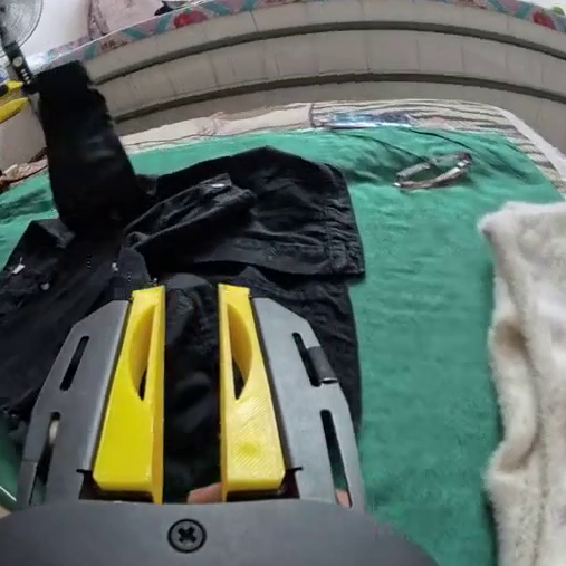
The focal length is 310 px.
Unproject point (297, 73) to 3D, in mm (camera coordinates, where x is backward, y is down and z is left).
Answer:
(-1255, -937, -116)

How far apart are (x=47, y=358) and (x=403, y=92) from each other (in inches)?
63.81

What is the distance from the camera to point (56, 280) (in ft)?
1.39

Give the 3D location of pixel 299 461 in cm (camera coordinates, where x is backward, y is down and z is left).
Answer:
(-6.3, 3.9, -0.5)

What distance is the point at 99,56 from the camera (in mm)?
1129

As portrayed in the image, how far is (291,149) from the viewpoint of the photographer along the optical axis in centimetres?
58.0

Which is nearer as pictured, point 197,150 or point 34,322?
point 34,322

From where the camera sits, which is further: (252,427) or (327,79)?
(327,79)

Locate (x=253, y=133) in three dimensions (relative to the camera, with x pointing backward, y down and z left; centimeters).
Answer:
(-69.6, -35.4, 5.5)

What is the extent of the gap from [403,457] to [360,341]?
0.12 metres

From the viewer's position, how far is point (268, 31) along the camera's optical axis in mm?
1114

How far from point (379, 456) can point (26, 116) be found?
2.08 m

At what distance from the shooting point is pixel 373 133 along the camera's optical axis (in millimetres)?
581

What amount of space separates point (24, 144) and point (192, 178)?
5.060 ft

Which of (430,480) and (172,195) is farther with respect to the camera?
(172,195)

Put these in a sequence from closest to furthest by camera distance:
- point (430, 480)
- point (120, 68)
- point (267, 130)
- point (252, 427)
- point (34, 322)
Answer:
point (252, 427) → point (430, 480) → point (34, 322) → point (267, 130) → point (120, 68)

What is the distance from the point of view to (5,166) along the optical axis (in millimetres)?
1107

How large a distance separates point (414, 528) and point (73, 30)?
2.89m

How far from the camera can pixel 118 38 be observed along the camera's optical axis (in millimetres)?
1076

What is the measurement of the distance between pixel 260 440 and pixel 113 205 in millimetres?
489

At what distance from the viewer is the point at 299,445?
0.219ft

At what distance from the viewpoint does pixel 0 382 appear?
11.23 inches

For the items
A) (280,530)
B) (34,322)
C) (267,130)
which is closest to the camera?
(280,530)
